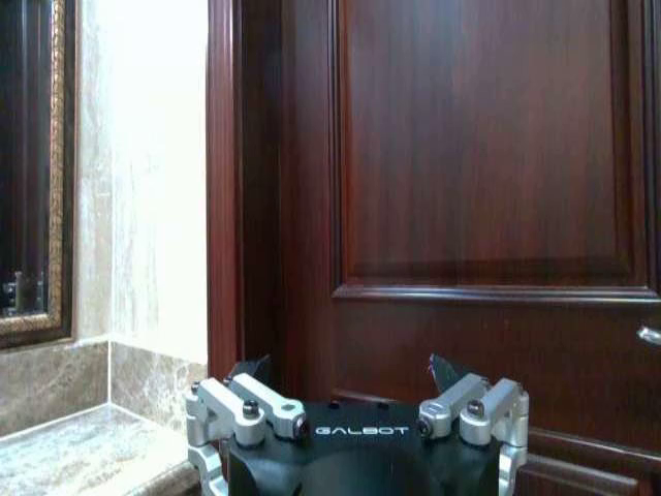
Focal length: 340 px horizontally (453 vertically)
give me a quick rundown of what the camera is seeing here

The gripper is facing a closed, dark wooden panelled door with a metal handle partly visible at the right edge. To the left there's a pale marble-look wall, a stone counter and part of a framed mirror. The silver and black gripper jaws show at the bottom of the view.

What's the depth of the dark red-brown panelled door @ <485, 156> in this frame? Tell me briefly.

Close to 18.2 inches.

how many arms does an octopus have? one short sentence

An octopus has eight arms.

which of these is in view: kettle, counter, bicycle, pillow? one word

Counter

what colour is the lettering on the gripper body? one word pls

White

